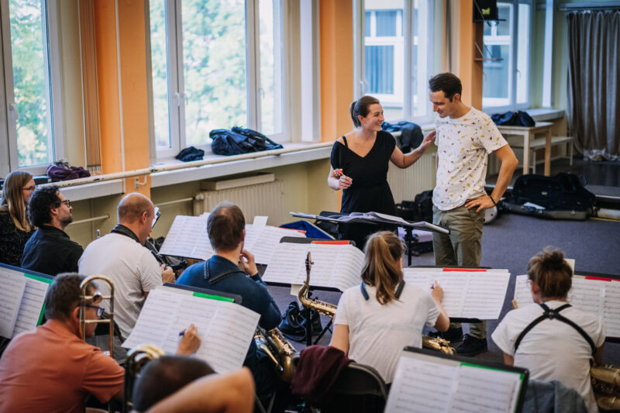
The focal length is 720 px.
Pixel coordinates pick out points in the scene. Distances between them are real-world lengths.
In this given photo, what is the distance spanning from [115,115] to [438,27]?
16.3 feet

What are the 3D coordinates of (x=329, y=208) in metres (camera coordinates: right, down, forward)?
(0.20, 0.02, 7.26)

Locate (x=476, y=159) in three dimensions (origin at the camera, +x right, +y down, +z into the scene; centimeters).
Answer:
(96, -27, 413)

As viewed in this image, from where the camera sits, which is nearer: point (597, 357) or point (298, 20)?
point (597, 357)

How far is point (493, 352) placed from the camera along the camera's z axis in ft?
14.1

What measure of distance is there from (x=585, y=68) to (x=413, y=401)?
10.1 meters

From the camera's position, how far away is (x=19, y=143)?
16.3ft

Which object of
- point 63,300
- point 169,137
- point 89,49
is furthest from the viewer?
point 169,137

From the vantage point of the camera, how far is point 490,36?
10570mm

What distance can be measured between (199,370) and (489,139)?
2.94 m

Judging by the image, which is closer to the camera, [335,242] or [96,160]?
[335,242]

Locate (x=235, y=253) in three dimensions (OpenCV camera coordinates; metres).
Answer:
(-0.31, 0.20, 2.99)

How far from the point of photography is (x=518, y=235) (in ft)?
23.8

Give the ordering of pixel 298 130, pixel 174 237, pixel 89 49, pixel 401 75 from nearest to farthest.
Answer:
pixel 174 237
pixel 89 49
pixel 298 130
pixel 401 75

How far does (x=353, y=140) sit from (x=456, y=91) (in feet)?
2.64

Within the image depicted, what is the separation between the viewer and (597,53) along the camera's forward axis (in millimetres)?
10891

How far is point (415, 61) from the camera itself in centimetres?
884

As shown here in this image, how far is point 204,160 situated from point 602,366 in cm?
392

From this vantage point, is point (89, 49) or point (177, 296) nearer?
point (177, 296)

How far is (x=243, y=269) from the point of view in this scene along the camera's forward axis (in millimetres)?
3406

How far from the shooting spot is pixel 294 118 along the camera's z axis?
7242mm

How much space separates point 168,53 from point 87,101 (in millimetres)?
1014

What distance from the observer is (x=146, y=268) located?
3.23 metres
